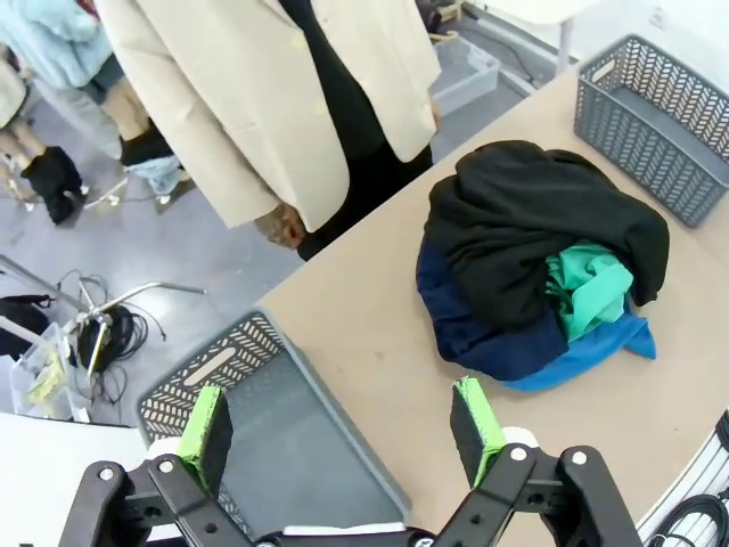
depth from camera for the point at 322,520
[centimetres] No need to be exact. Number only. 46
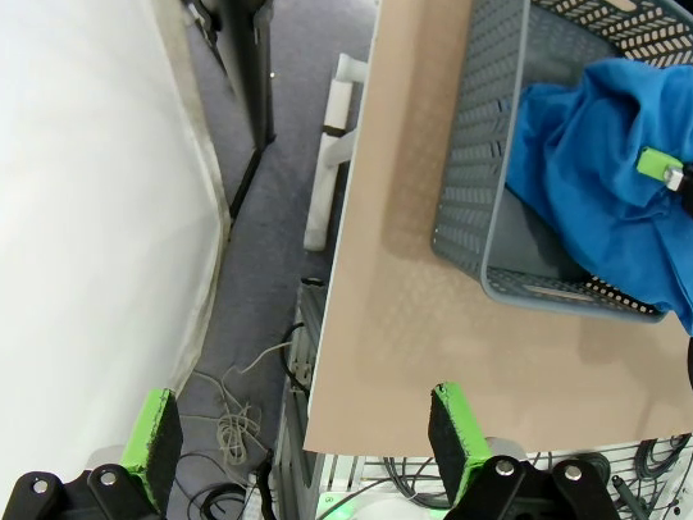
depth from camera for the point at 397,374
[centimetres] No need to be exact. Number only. 46
